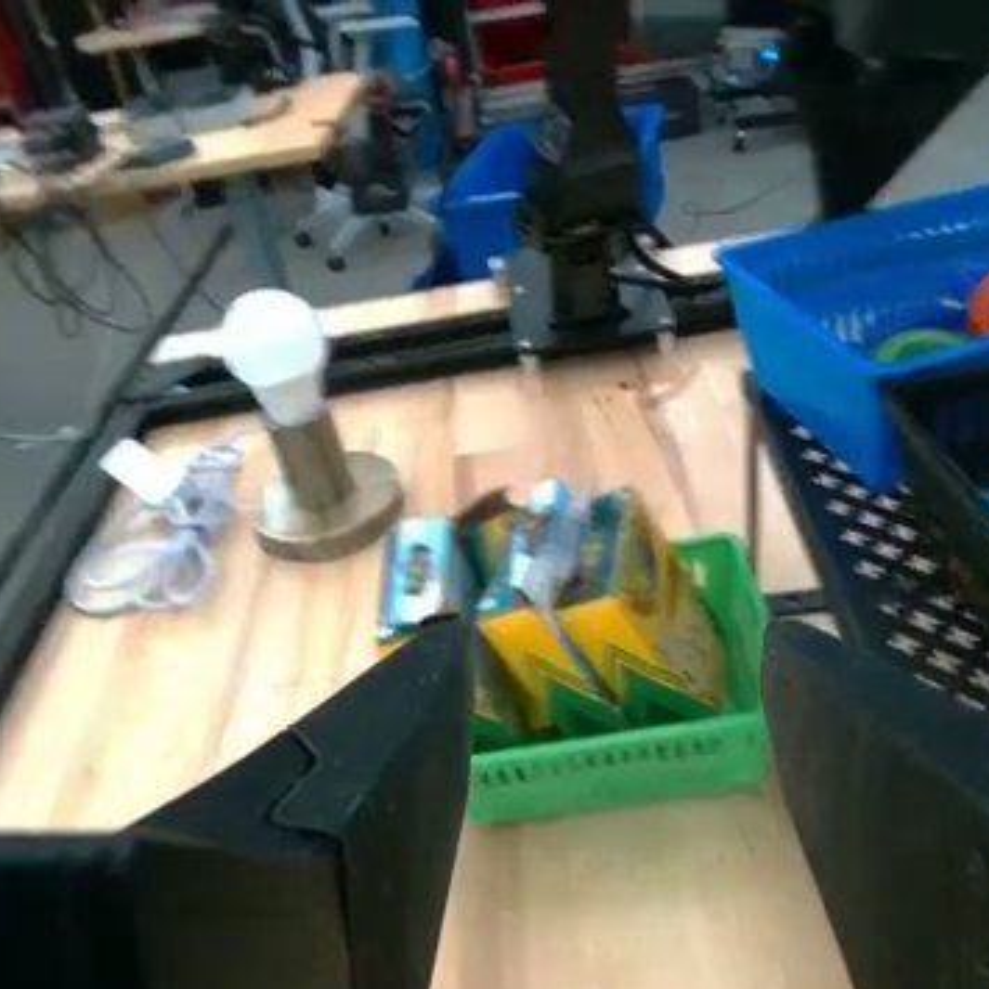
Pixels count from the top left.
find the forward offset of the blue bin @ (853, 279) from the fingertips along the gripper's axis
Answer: ~32.9 centimeters
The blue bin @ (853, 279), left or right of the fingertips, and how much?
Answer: right: 13.2 centimeters
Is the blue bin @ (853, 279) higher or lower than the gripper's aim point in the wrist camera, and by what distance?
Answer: up: 1.4 centimeters
